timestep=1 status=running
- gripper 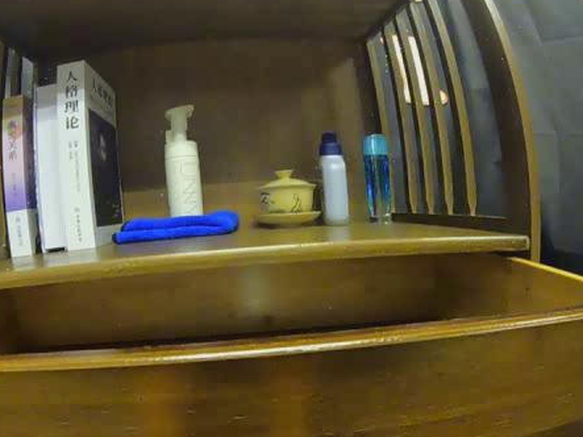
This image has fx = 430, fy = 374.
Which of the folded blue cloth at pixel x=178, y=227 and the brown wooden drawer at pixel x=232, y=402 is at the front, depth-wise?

the brown wooden drawer

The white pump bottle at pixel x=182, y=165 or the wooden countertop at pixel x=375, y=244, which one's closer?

the wooden countertop

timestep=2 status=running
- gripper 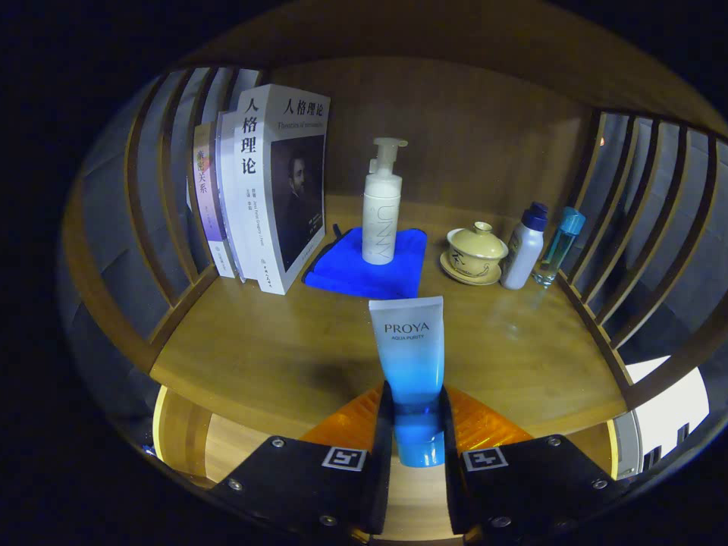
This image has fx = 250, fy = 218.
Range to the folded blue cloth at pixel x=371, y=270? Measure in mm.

300 mm

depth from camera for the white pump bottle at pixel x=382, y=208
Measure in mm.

268 mm

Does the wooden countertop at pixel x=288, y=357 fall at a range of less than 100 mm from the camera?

no

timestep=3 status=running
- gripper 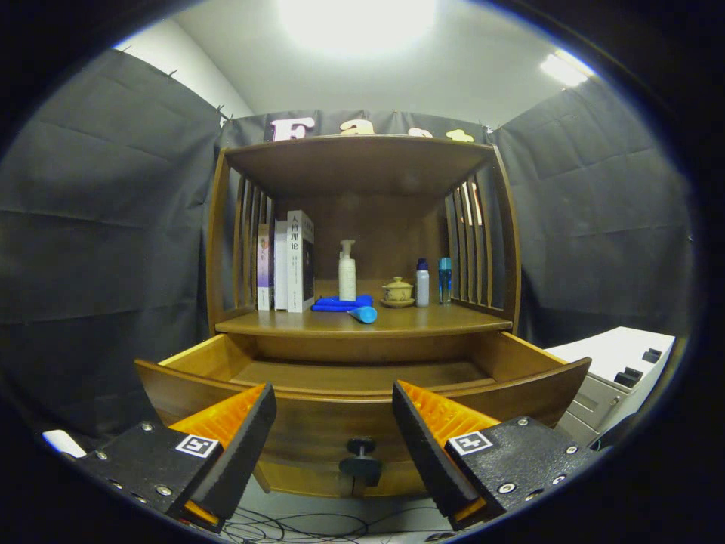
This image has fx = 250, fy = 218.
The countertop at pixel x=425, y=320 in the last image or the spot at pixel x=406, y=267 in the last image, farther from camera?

the spot at pixel x=406, y=267 in the last image

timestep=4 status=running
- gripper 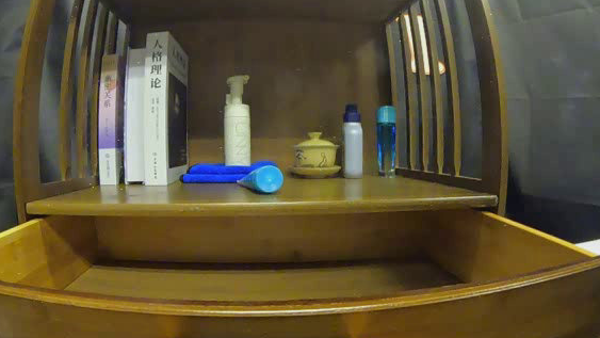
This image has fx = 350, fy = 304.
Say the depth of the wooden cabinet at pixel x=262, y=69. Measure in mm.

660 mm

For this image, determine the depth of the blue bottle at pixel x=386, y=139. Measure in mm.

608 mm

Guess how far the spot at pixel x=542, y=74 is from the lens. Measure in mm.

979 mm

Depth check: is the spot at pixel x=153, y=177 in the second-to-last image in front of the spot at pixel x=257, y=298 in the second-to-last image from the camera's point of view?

no

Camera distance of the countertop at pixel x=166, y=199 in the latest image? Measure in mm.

342 mm

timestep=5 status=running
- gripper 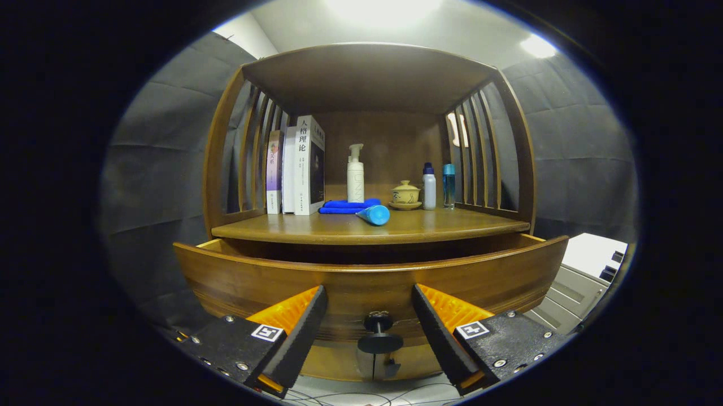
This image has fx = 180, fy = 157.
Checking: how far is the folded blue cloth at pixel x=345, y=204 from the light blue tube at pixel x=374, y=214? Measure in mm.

160 mm

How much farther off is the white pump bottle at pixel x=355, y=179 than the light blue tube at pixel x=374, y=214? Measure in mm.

176 mm

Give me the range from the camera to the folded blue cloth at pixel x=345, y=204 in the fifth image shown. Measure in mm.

424 mm

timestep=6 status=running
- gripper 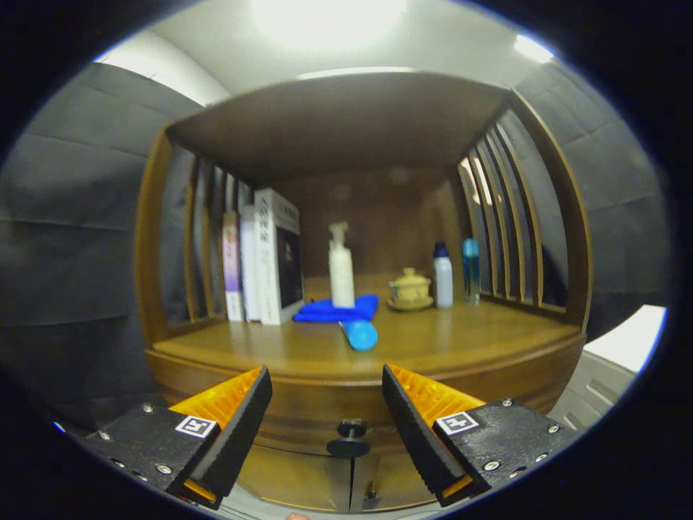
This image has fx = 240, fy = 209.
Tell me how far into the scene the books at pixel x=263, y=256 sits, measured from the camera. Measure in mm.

377 mm

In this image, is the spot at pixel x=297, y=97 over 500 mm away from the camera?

no

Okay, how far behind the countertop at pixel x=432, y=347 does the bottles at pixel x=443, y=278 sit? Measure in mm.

175 mm

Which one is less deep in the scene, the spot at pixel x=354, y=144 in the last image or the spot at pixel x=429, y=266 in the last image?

the spot at pixel x=354, y=144 in the last image

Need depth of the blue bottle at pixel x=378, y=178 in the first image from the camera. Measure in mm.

596 mm

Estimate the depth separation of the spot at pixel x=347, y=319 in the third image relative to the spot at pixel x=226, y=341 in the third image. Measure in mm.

107 mm

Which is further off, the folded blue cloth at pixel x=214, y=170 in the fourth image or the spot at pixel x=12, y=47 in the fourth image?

the spot at pixel x=12, y=47 in the fourth image

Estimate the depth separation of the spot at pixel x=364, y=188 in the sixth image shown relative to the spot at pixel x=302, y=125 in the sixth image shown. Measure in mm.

224 mm

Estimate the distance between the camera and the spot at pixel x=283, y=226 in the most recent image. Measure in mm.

426 mm

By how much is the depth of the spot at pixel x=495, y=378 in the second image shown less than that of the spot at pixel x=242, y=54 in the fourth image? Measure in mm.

467 mm

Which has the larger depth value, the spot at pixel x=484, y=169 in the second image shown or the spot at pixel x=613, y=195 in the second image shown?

the spot at pixel x=484, y=169 in the second image shown

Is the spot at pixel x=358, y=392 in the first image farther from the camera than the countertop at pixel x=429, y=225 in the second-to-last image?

no

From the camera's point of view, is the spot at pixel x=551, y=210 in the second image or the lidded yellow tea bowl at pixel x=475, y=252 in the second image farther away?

the spot at pixel x=551, y=210 in the second image

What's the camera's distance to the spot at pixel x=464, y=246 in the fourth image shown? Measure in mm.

383 mm

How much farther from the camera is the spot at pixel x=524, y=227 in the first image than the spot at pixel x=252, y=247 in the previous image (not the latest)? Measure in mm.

56 mm

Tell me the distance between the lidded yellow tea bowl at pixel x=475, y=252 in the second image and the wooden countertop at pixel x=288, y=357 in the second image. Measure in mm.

242 mm

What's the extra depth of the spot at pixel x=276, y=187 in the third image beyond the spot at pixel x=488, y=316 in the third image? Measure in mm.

158 mm

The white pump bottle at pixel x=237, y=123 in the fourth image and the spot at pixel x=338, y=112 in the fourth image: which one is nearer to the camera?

the white pump bottle at pixel x=237, y=123 in the fourth image

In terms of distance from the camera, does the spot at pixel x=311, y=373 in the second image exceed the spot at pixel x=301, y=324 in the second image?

no

